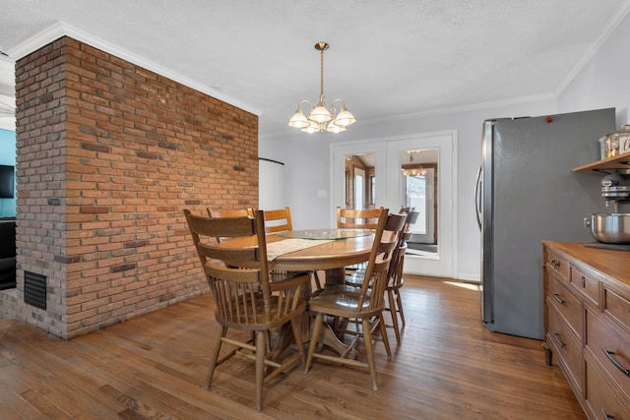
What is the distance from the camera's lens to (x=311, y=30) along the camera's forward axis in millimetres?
2326

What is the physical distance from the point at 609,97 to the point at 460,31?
1.23 meters

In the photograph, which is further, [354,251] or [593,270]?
[354,251]

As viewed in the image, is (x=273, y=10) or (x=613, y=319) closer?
(x=613, y=319)

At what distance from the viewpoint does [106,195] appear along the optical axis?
8.52 ft

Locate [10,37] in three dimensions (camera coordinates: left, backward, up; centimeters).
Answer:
(244, -244, 138)

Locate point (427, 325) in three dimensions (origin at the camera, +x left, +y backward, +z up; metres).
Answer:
(-0.95, -2.57, -0.97)

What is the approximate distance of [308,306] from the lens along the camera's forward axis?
6.14 feet

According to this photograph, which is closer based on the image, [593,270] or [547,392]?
[593,270]

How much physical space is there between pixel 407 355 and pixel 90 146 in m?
2.91

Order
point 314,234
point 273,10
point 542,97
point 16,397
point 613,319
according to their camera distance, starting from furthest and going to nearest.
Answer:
1. point 542,97
2. point 314,234
3. point 273,10
4. point 16,397
5. point 613,319

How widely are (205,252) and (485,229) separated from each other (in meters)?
2.13

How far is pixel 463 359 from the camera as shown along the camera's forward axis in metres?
2.01

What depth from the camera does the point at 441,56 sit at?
274 centimetres

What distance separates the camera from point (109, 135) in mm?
2615

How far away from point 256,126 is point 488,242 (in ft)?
10.7

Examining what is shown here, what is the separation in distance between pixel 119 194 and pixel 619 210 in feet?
12.4

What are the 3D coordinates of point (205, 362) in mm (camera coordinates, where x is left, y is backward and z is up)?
(719, -1998, -1000)

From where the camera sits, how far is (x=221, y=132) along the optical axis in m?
3.79

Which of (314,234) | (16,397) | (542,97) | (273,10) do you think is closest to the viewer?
(16,397)

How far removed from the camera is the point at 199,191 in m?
3.47

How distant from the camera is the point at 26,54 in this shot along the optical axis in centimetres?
260

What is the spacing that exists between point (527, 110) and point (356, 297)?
3453 mm
